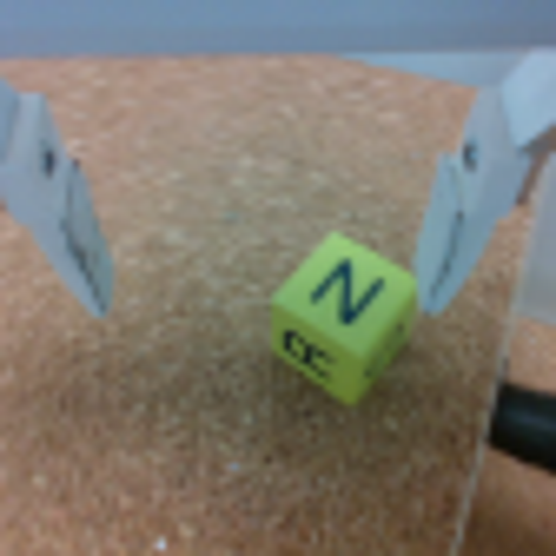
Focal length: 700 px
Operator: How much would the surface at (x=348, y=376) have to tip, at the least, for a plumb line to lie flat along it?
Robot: 1°
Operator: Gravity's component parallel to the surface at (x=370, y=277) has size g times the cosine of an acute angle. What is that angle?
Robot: 88°
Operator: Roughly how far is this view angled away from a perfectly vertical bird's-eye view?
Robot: 36°
